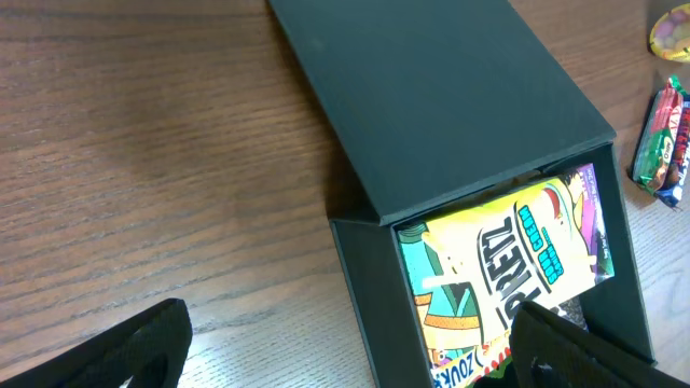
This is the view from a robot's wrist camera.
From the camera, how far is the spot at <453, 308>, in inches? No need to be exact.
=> The camera is 7 inches from the spot at <453, 308>.
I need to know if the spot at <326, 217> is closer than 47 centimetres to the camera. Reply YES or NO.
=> YES
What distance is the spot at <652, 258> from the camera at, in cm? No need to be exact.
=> The spot at <652, 258> sits about 40 centimetres away.
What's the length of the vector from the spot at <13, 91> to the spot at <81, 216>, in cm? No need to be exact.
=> I get 7 centimetres.
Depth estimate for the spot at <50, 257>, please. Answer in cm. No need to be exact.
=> Estimated at 19 centimetres.
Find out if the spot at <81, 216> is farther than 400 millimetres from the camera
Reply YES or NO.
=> NO
